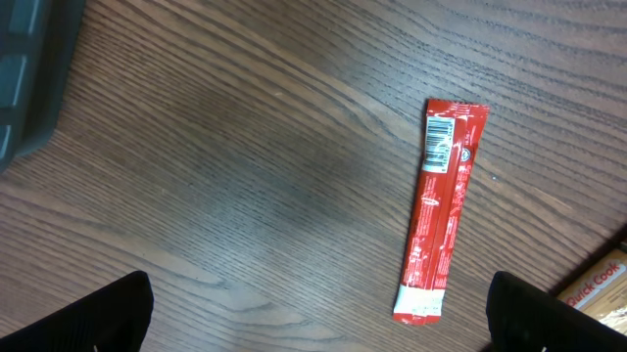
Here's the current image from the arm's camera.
Could you tell me the side and height adjustment to line the gripper up with the slim red sachet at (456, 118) (mm)? Answer in JSON. Count left and up as positive. Answer: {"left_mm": -84, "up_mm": 21}
Along the line the hand is pointing, how far ahead of the fingertips does the slim red sachet lie (mm)? Answer in JSON. Answer: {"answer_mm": 113}
